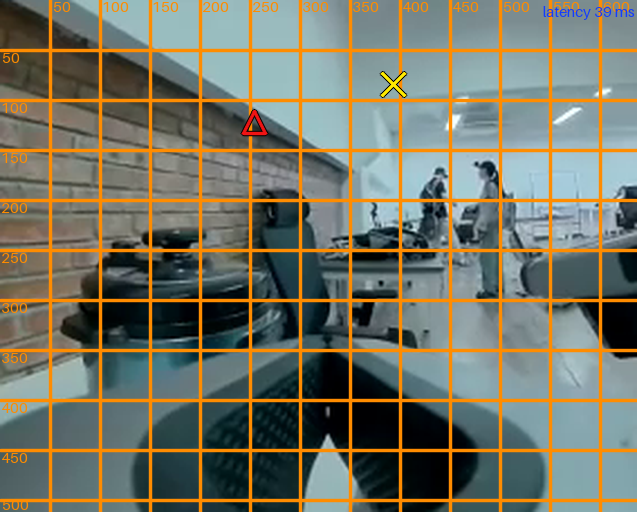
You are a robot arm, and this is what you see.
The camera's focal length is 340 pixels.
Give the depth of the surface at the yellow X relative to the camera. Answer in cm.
274.0 centimetres
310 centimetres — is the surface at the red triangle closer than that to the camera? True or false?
true
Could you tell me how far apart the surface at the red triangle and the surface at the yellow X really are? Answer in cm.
200.5 centimetres
